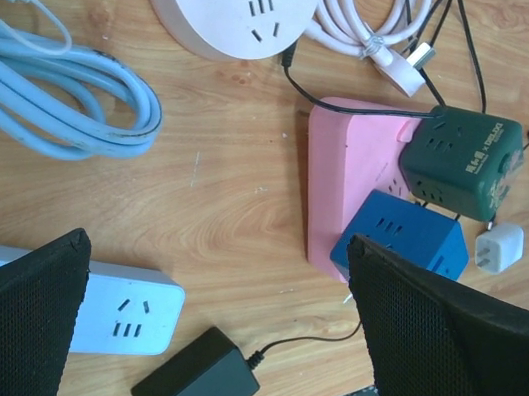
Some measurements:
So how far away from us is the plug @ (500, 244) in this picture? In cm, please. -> 43.8 cm
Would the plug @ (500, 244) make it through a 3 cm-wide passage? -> no
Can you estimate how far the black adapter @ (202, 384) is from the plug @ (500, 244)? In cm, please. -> 34.9 cm
